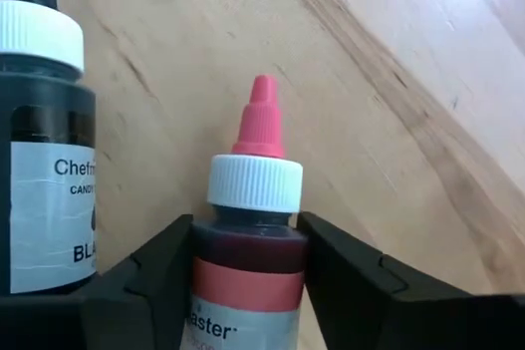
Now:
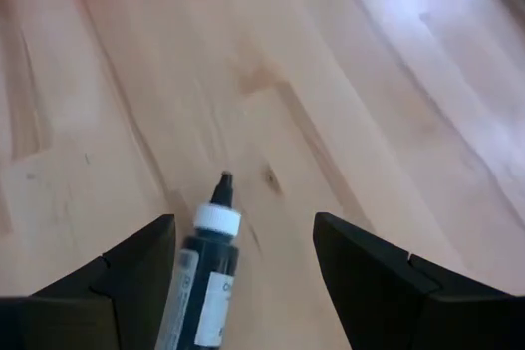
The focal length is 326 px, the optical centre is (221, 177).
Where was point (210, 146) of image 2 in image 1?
out of view
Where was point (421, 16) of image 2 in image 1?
out of view
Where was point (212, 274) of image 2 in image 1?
[18, 145]
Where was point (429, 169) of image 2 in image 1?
out of view
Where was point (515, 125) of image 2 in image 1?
out of view
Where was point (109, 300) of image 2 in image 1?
on the gripper
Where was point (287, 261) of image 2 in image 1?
[203, 105]
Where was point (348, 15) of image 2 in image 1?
out of view
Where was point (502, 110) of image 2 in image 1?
out of view
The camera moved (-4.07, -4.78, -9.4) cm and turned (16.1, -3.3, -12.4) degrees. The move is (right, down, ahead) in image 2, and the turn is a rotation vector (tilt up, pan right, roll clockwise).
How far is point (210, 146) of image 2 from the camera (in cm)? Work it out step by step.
In image 1: out of view, so can't triangulate
Depth by eye ≈ 23.4 cm
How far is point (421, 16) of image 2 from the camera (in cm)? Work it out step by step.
In image 1: out of view, so can't triangulate
Depth by eye ≈ 27.2 cm
